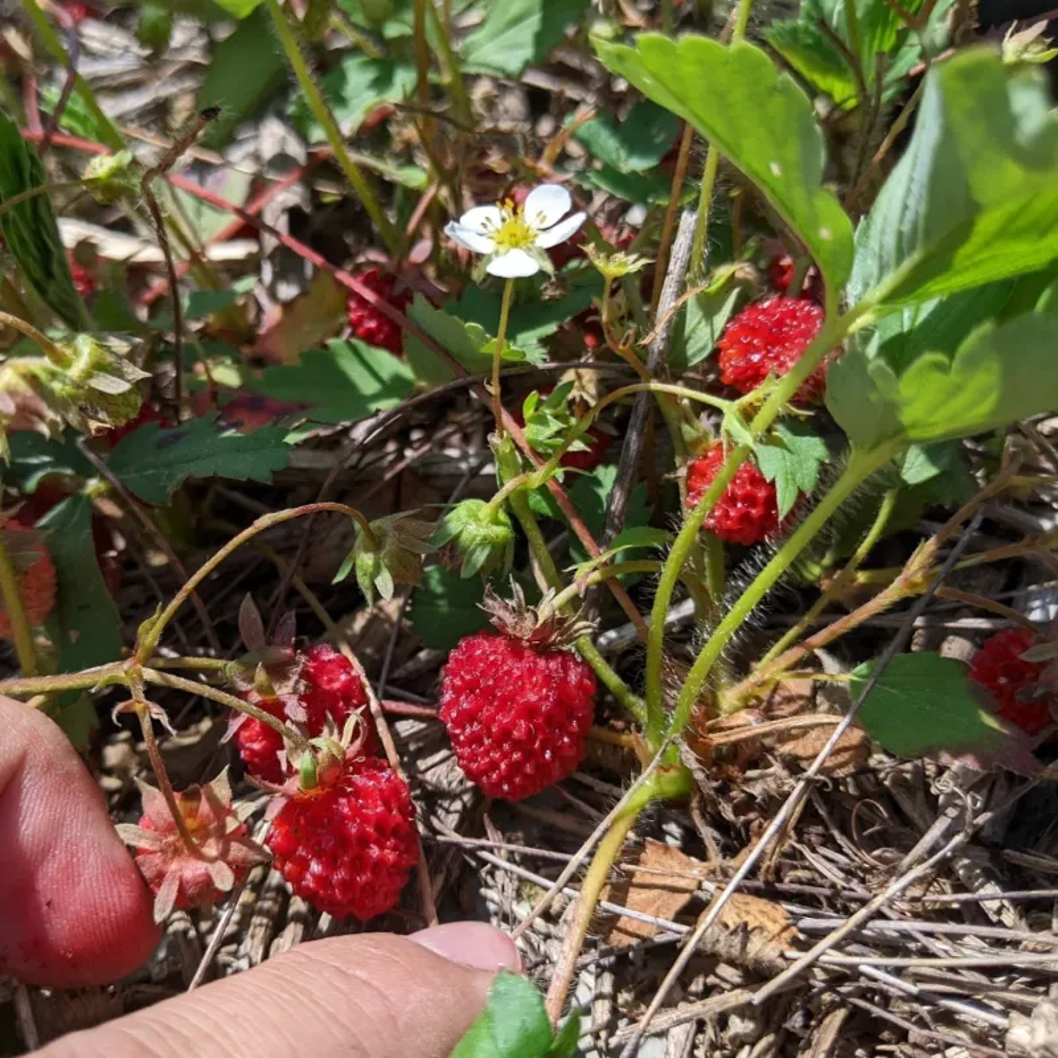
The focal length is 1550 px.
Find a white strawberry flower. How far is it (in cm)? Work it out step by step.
Location: (519, 232)
Opposite edges: (460, 245), (585, 213)
Apparent size = √((585 - 460)² + (245 - 213)²) = 129 px
Real size ≈ 1.2 cm
Depth = focal length × real size / apparent size = 1550 × 1.2 / 129 = 14.4 cm
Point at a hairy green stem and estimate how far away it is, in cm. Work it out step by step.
Location: (706, 507)
Opposite edges: (647, 733), (841, 316)
Apparent size = √((841 - 647)² + (733 - 316)²) = 460 px
Real size ≈ 3.9 cm
Depth = focal length × real size / apparent size = 1550 × 3.9 / 460 = 13.1 cm
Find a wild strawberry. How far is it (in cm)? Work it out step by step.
Location: (519, 701)
Opposite edges: (511, 799), (516, 585)
Apparent size = √((516 - 511)² + (799 - 585)²) = 214 px
Real size ≈ 2.0 cm
Depth = focal length × real size / apparent size = 1550 × 2.0 / 214 = 14.5 cm
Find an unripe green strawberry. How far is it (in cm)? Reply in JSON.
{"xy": [478, 537], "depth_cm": 14.7}
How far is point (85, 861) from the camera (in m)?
0.146
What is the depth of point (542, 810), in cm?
16.3
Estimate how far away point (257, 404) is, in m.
0.177
